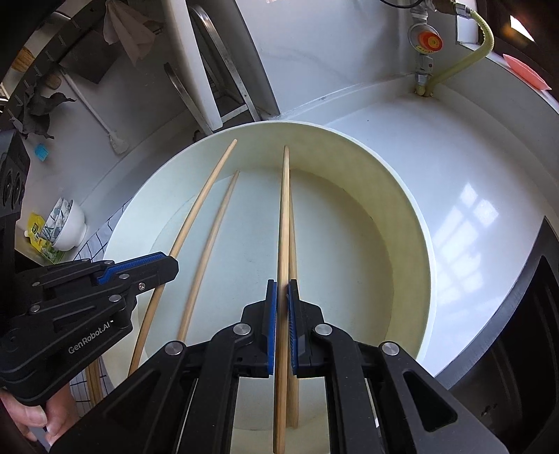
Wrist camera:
1. Tell me how far into the scene the spot at (168, 153) sits, measured from the camera. (in metres) No need to be exact.
About 0.39 m
2. Tell me how far into the scene the spot at (364, 354) sits, measured from the camera. (in metres) No need to be exact.
About 0.07 m
3. Tell me how far into the scene the spot at (128, 280) sits, measured from the camera. (in metres) No need to be exact.
About 0.10 m
4. Tell me how far into the scene the spot at (404, 256) sits, measured from the camera. (in metres) No need to be exact.
About 0.13 m
5. Tell me how far into the scene the spot at (111, 153) sits, measured from the camera. (in metres) No need to be exact.
About 0.37 m
6. Tell me how far into the scene the spot at (331, 163) sits, measured from the camera. (in metres) No need to be exact.
About 0.18 m
